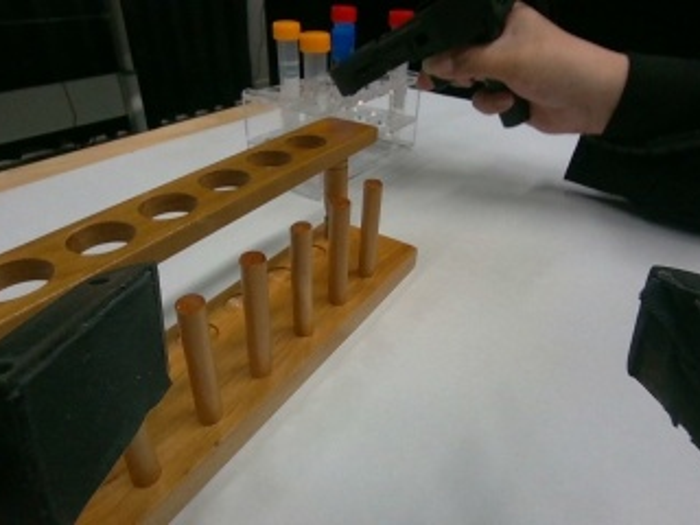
Q: Kindly provide the distance between the wooden rack located at column 217, row 197 and pixel column 561, row 289. Give it in millimeters. No need to be exact.
A: 211
Q: i need the depth for the wooden rack located at column 217, row 197
Give it in millimeters. No need to be exact.
A: 193
Q: In this photo, does pixel column 66, row 25 lie less than 850 mm from the point the shot was taken from? Answer yes or no.
A: No.
Q: Does pixel column 563, row 239 appear closer to the camera than pixel column 563, row 149 in this picture? Answer yes or no.
A: Yes.
Q: Please identify which of pixel column 561, row 289 and pixel column 427, row 397 is nearest the camera.
A: pixel column 427, row 397
Q: How far back from the lens is pixel column 320, row 397 in millimeters? No need to be exact.
A: 217
Q: Pixel column 539, row 241 — depth in millimeters? No need to be exact.
A: 338
Q: What's the straight distance from pixel column 66, row 25 over to pixel column 427, row 397 in millimeters? No need to be exact.
A: 2189
